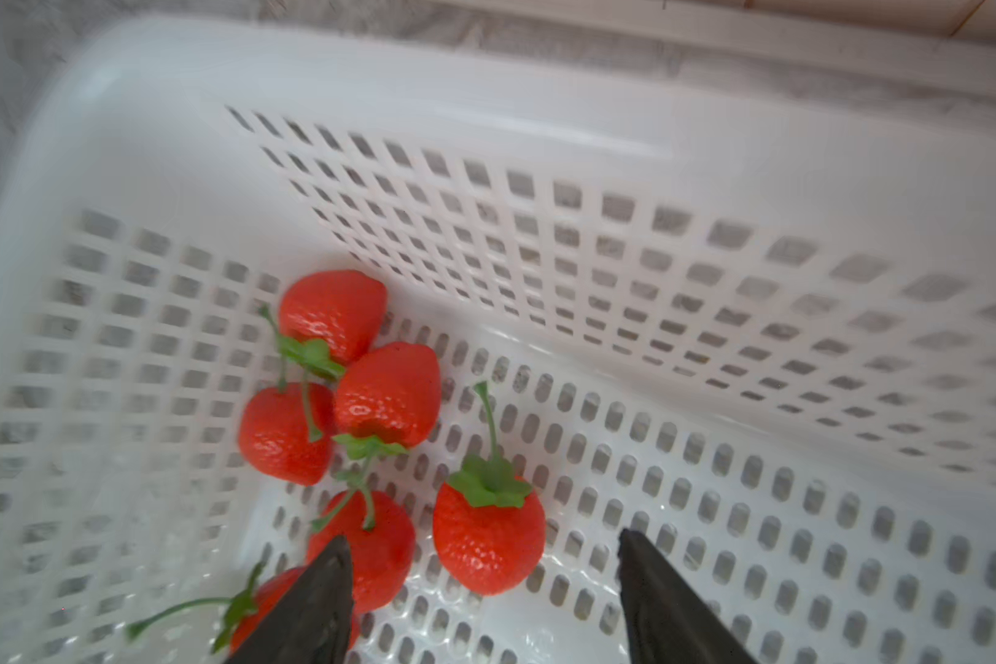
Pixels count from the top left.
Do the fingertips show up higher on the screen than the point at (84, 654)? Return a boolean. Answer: True
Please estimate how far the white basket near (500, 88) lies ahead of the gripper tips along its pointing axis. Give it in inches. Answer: 1.2 inches
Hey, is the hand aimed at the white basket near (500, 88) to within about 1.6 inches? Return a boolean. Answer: False
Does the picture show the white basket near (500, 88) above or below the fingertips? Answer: Above
